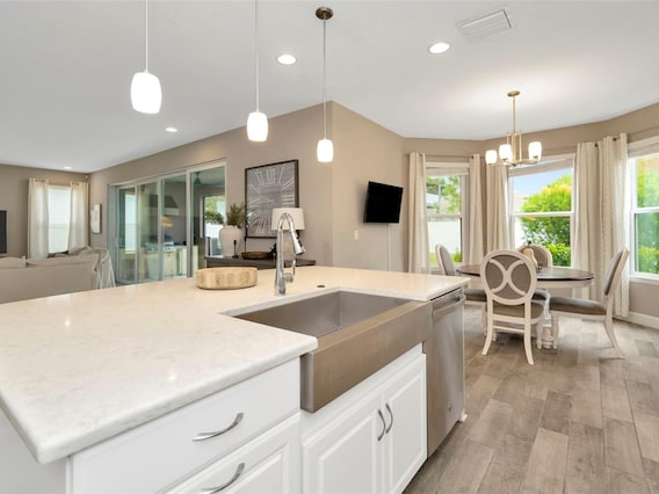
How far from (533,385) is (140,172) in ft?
21.7

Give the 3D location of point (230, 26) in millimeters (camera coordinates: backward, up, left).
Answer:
(-2341, 1515, 682)

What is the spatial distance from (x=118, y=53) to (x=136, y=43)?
252 mm

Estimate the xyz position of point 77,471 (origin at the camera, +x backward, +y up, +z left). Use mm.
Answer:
(-507, -335, 377)

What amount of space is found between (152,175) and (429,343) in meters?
5.91

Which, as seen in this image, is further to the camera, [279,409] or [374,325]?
[374,325]

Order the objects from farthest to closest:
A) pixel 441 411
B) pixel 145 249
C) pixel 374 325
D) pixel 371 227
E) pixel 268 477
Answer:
pixel 145 249 → pixel 371 227 → pixel 441 411 → pixel 374 325 → pixel 268 477

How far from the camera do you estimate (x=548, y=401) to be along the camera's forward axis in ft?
7.62

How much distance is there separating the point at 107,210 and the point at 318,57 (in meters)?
6.33

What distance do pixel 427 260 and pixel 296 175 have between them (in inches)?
97.3

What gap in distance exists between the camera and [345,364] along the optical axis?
1024 mm

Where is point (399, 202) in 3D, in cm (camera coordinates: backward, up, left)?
(-471, 61, -96)

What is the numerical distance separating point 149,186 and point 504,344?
6.14 m

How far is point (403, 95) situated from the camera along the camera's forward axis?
3584mm

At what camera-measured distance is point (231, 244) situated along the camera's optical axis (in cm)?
414

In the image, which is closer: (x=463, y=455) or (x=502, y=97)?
(x=463, y=455)

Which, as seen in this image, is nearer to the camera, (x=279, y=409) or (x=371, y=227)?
(x=279, y=409)

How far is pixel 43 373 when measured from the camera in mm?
684

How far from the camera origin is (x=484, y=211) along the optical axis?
5332 mm

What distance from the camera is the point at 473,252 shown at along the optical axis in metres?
5.22

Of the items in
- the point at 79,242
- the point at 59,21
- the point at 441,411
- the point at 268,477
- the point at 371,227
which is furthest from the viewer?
the point at 79,242

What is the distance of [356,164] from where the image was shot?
4045 millimetres

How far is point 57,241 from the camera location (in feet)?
23.8
